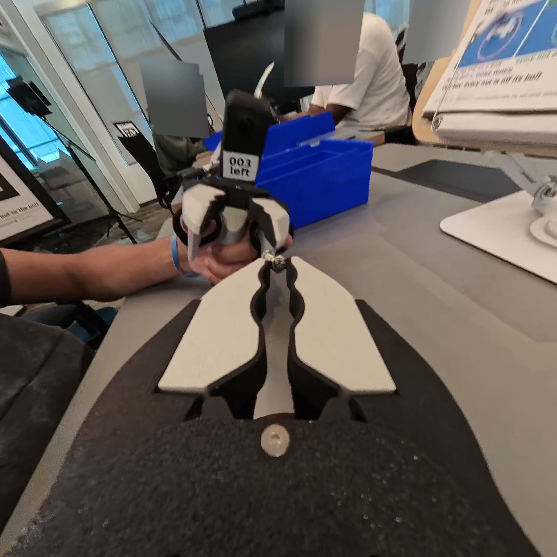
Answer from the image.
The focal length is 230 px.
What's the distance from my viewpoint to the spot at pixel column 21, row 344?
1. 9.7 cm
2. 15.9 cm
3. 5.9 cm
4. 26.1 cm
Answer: 4
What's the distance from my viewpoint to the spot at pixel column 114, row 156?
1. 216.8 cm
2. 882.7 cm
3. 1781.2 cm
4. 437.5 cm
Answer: 4
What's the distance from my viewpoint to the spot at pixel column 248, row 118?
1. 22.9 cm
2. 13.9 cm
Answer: 1
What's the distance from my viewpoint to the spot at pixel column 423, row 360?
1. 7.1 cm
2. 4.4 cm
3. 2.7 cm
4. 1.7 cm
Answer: 1
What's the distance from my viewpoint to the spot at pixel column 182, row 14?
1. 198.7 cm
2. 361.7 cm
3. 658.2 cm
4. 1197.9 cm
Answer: 2
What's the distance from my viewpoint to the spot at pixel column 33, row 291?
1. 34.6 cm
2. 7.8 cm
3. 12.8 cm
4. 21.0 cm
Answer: 1
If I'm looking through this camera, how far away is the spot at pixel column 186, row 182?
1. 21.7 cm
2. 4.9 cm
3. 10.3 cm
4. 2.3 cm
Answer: 1
